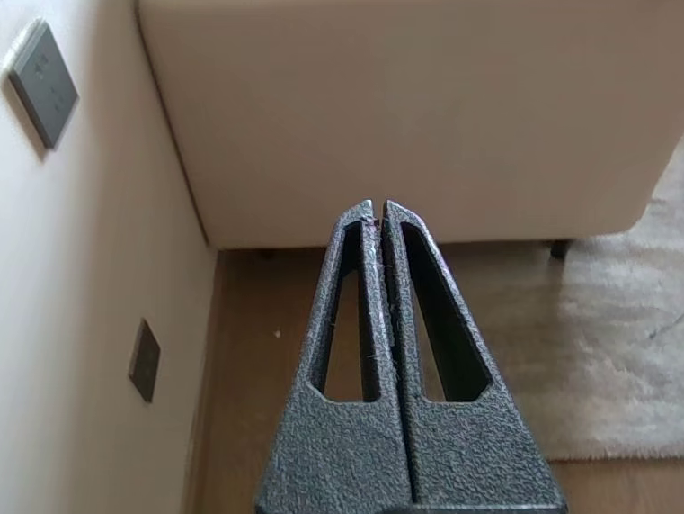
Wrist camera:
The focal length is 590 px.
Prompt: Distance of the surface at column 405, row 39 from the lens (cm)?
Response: ~81 centimetres.

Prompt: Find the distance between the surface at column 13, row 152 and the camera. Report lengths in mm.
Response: ~471 millimetres.

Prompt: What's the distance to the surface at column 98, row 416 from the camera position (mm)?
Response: ~621 millimetres.

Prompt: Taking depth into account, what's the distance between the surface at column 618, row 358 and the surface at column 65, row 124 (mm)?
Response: ~1056 millimetres.

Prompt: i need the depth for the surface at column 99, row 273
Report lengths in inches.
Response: ~25 inches.

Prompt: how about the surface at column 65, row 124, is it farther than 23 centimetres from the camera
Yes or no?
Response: Yes.

